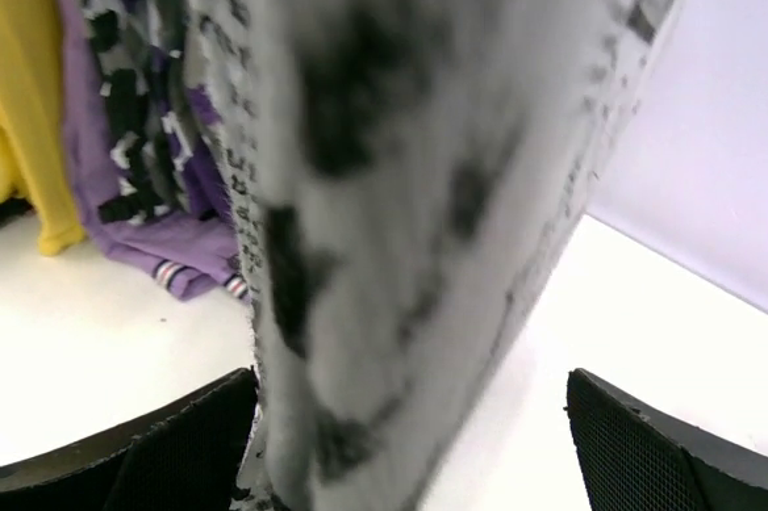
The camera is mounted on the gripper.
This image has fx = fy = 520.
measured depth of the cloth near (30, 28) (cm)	28.6
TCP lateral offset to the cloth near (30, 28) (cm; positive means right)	-21.4
